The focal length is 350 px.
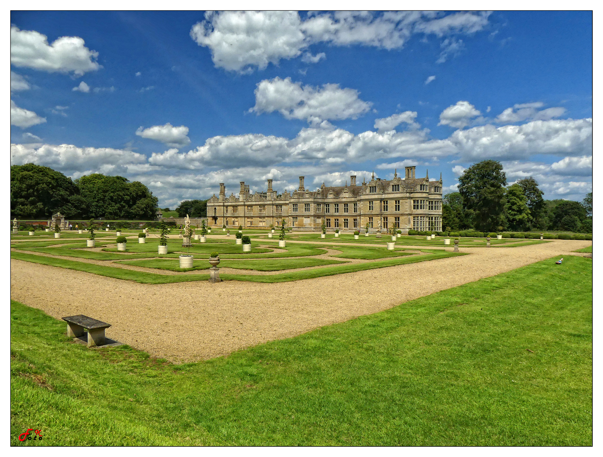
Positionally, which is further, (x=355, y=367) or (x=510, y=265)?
(x=510, y=265)

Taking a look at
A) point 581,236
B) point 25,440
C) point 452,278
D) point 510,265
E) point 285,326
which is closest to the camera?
point 25,440

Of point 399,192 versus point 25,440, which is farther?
point 399,192

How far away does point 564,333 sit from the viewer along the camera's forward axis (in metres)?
9.81

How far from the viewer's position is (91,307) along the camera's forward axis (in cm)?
1147

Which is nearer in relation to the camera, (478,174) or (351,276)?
(351,276)

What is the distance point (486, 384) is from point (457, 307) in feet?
18.0

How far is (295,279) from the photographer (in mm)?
16750

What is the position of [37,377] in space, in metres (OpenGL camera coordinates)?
(-4.12, -2.33, -5.39)

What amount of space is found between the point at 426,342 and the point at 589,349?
4060 millimetres

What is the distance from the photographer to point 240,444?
4664mm

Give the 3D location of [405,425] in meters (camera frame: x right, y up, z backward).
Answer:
(1.56, -2.96, -5.18)

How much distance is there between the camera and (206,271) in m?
19.3

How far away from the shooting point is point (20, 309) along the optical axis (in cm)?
1102

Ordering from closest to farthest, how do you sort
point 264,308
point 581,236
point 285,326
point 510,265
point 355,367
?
point 355,367 < point 285,326 < point 264,308 < point 510,265 < point 581,236

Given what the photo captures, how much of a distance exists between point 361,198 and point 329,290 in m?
60.1

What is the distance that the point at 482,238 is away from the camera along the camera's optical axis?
55438mm

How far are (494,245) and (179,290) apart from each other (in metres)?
35.6

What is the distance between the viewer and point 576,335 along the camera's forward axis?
31.6ft

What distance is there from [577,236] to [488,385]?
54.8 m

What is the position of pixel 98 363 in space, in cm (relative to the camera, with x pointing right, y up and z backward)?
(-418, -278, -712)

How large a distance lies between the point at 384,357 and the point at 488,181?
2683 inches

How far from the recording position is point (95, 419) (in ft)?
14.5
